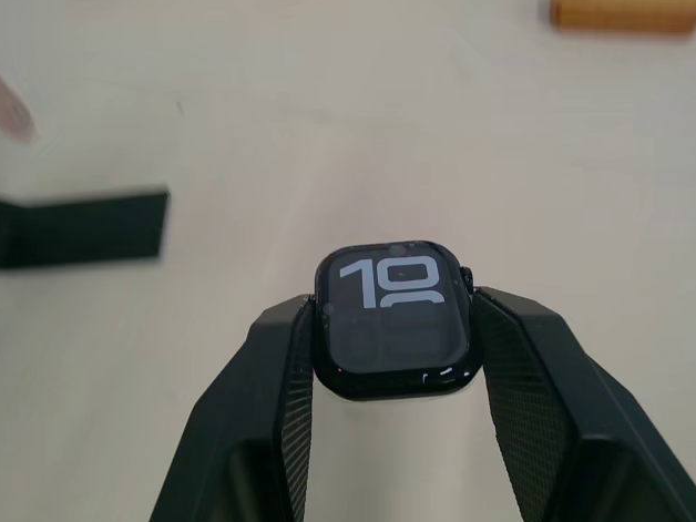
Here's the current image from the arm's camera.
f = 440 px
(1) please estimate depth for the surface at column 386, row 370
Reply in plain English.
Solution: Estimated at 9.0 cm.
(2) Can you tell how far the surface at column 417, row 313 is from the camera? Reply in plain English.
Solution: Roughly 9.6 cm.
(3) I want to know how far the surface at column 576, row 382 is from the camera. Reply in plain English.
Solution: Maybe 6.2 cm.
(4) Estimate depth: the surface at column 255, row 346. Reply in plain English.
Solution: 7.4 cm or so.
